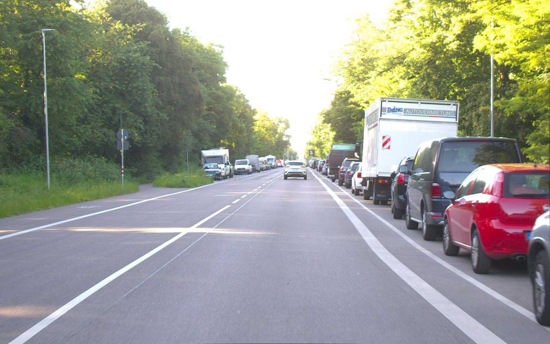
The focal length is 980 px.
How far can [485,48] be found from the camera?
41709mm

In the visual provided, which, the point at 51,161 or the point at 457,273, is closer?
the point at 457,273

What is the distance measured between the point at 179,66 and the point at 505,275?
67.2m

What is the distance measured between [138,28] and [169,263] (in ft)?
182

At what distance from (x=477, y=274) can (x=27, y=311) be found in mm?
6454

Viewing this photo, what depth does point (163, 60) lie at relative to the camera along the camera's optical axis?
77.9 meters

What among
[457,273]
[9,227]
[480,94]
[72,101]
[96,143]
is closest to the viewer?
[457,273]

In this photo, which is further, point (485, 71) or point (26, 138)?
point (26, 138)

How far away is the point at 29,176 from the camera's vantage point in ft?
159

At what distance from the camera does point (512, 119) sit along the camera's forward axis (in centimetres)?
4384

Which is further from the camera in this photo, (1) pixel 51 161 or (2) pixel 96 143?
(2) pixel 96 143

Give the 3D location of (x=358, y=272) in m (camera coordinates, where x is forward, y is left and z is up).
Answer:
(13.59, -1.19, -1.42)

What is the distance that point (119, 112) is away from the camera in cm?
7165

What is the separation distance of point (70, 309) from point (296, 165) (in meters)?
66.4

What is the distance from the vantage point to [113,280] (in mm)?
12253

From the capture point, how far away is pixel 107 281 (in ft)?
40.2

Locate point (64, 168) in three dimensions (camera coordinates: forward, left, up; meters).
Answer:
(57.48, 12.21, 0.02)

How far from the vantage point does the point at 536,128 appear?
43502 millimetres

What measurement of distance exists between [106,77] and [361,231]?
50.3 metres

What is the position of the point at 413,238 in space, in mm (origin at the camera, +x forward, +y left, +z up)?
(19300, -2751, -1376)

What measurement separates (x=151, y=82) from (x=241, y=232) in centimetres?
5417

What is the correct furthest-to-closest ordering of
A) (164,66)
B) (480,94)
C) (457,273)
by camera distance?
(164,66)
(480,94)
(457,273)

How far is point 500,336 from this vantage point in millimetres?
8800
